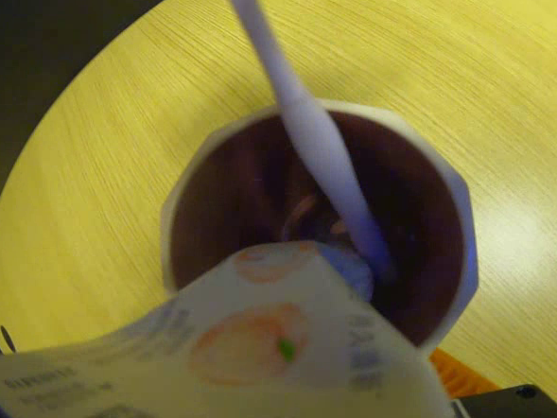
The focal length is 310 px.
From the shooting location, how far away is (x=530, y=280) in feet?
0.43

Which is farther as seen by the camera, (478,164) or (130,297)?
(130,297)

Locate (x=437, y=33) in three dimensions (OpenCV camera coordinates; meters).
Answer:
(0.109, -0.148, 0.165)

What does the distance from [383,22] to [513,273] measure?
0.727ft

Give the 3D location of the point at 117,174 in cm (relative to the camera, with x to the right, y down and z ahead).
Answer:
(-13.5, -2.9, 22.4)

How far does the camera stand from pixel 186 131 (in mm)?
208

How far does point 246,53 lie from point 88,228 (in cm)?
20.9

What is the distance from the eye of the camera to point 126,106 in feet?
0.77

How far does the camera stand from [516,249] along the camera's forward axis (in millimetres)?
137

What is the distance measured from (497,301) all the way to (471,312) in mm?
19

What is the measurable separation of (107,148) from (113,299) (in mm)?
142

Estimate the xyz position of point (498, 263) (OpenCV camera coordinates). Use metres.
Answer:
(0.126, 0.039, 0.139)

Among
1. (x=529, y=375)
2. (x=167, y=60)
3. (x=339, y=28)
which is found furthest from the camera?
(x=167, y=60)

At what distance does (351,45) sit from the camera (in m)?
0.18

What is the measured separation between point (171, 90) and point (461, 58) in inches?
8.77

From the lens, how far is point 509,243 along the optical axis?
5.46 inches

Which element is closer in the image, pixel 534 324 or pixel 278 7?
pixel 534 324

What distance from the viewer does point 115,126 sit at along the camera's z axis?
23.4cm

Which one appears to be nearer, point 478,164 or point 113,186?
point 478,164

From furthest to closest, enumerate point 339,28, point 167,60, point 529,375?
1. point 167,60
2. point 339,28
3. point 529,375

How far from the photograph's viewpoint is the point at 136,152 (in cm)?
22.1

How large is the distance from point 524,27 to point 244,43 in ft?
0.78

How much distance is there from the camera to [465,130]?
0.502ft
